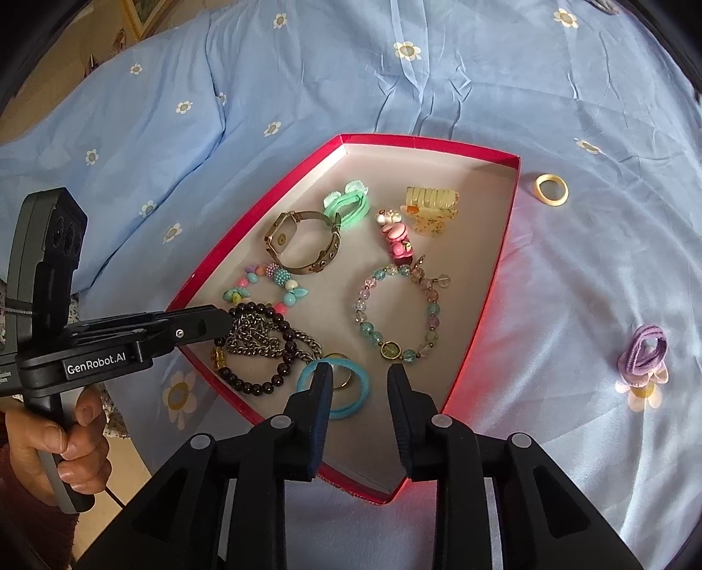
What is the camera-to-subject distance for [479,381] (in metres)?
0.126

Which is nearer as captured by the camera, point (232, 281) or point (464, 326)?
point (464, 326)

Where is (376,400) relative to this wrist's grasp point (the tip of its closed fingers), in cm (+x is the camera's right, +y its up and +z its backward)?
(0.9, -1.7, -0.9)

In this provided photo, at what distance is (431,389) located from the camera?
13.2cm

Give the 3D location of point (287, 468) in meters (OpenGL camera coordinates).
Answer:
(-0.019, -0.047, -0.063)

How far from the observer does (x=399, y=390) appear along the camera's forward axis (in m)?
0.094

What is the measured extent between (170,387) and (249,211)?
0.174 metres

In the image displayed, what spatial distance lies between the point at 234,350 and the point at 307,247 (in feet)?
0.332

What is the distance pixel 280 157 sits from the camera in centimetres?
38.9

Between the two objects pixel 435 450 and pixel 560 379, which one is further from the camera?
pixel 560 379

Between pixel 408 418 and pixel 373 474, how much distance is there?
2.37 inches

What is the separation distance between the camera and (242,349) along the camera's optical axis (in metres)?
0.175

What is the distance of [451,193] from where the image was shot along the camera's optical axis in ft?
0.581

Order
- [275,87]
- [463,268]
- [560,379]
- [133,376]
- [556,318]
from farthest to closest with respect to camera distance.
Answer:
[275,87]
[133,376]
[463,268]
[556,318]
[560,379]

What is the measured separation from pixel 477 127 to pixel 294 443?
376mm

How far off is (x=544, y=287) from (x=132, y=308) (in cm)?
46.7

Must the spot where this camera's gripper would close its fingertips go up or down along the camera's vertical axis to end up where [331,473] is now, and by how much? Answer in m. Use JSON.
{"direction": "down", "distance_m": 0.040}

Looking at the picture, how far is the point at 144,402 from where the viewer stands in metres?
0.179

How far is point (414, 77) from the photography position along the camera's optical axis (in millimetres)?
327

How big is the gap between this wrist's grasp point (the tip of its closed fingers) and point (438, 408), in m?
0.045

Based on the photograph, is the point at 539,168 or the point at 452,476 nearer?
the point at 452,476

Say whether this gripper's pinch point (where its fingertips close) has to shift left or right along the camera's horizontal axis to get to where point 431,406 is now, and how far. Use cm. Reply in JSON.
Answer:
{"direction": "right", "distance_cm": 2.5}

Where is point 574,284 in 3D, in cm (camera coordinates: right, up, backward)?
(15.0, 1.2, -14.1)

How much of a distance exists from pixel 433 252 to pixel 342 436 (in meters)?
0.136

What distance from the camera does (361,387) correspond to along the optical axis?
142 mm

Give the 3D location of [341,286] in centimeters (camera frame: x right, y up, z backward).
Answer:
(-1.1, 1.1, -19.0)

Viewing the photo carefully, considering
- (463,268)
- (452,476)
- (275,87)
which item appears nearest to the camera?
(452,476)
